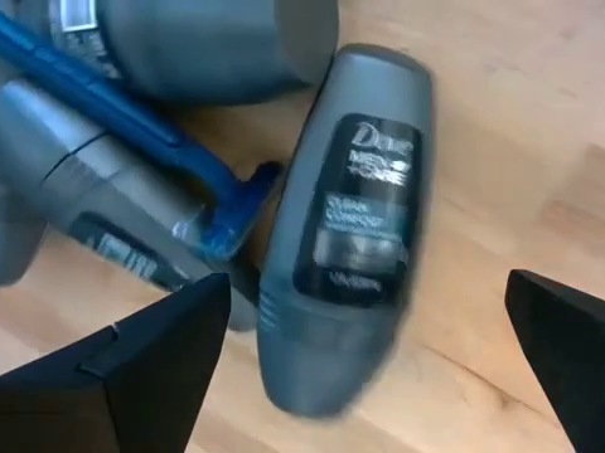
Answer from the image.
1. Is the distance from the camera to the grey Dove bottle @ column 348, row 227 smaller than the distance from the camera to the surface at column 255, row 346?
yes
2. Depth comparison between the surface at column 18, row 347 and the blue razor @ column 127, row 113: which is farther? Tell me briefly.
The surface at column 18, row 347 is deeper.
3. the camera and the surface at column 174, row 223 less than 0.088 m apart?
no
